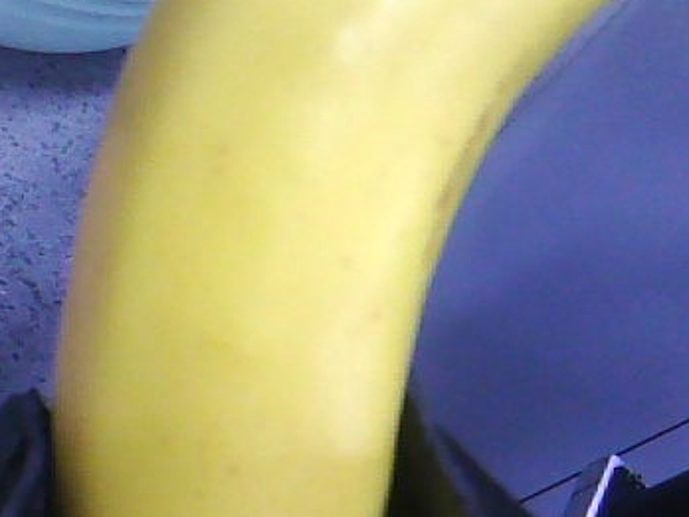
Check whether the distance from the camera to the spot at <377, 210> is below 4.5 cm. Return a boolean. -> false
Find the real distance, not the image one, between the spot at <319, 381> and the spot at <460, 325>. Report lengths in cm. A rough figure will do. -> 118 cm
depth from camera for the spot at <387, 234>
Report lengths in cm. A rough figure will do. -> 10 cm
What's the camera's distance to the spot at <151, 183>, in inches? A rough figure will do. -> 4 in
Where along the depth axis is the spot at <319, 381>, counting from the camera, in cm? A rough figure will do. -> 10 cm
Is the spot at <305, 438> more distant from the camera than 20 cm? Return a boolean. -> false
